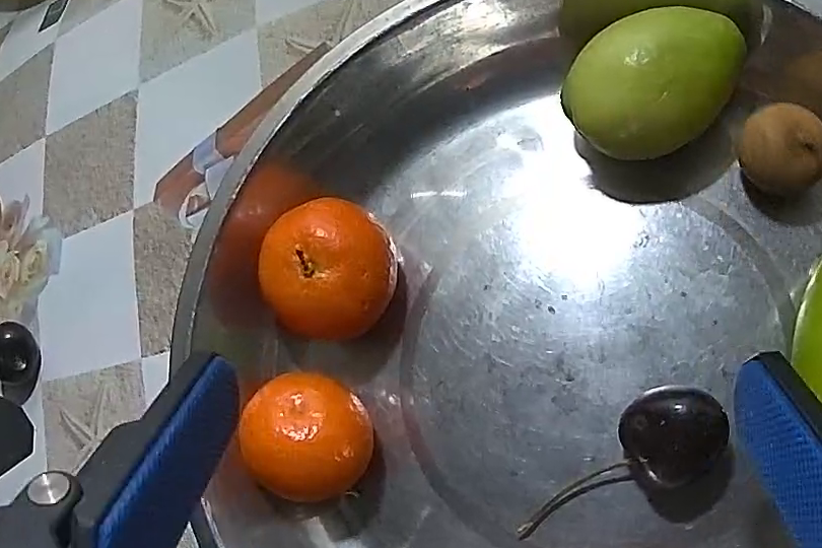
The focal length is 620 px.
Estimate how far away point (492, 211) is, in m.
0.189
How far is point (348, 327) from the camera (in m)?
0.166
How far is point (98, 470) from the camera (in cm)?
7.0
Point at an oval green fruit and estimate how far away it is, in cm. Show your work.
Location: (657, 74)
Opposite edges: (615, 21), (699, 134)
Span in the image = √((699 - 615)² + (134 - 21)²) = 141 px
Actual span ≈ 3.9 cm
Distance from the camera = focal length · actual span / span in the image = 620 · 3.9 / 141 = 17.1 cm
